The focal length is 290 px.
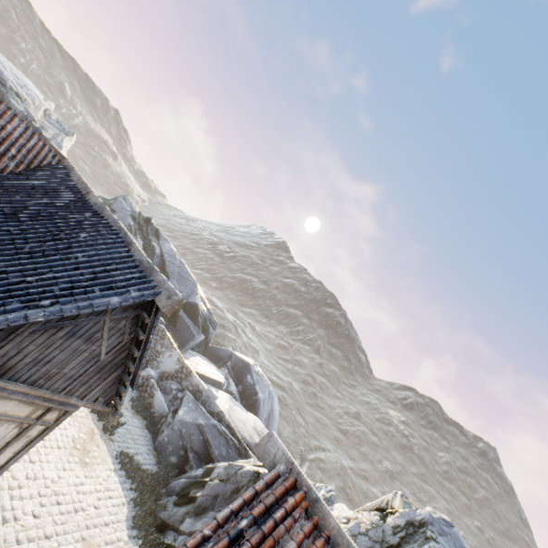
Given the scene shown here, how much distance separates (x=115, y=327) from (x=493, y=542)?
91.5 metres

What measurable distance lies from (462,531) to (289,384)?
42268 mm

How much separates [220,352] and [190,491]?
1661 centimetres

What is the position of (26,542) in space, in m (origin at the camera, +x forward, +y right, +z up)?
(6.29, -5.50, -5.97)

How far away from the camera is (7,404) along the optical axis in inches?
196

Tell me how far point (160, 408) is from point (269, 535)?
47.3 ft

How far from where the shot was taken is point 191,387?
16.8 meters

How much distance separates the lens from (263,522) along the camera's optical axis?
3445 millimetres

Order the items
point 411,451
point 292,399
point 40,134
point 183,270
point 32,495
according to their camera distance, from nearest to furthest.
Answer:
1. point 32,495
2. point 40,134
3. point 183,270
4. point 292,399
5. point 411,451

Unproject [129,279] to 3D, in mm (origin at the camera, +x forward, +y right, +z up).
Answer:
(5375, -2678, -115)

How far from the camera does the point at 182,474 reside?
13.4m

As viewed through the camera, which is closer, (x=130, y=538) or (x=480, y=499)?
(x=130, y=538)

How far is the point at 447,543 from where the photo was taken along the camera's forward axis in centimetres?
901

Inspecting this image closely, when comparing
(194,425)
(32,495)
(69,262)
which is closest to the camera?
(69,262)

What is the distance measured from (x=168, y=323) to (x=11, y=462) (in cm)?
1615

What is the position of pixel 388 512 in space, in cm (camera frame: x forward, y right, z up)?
(954, 371, -778)

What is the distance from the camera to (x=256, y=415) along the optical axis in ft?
78.0

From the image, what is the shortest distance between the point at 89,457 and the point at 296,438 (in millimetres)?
35367

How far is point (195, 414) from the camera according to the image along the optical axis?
1494 centimetres

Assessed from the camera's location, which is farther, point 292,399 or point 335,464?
point 292,399

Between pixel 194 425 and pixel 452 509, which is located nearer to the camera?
pixel 194 425

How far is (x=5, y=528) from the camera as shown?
6.16 m

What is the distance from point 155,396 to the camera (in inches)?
635
